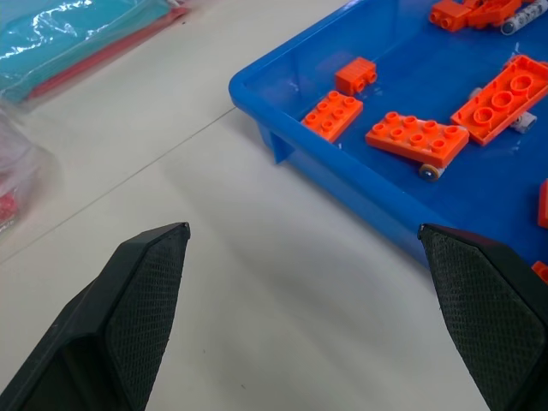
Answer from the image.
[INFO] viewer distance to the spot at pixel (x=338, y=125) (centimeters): 25.0
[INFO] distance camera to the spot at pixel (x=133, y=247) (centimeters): 7.6
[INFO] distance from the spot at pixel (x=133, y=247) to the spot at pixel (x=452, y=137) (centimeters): 20.6
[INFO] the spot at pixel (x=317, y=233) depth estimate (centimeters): 22.1
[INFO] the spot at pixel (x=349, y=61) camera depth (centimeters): 27.8
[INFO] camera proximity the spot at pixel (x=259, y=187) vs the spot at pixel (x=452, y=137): spot at pixel (x=452, y=137)
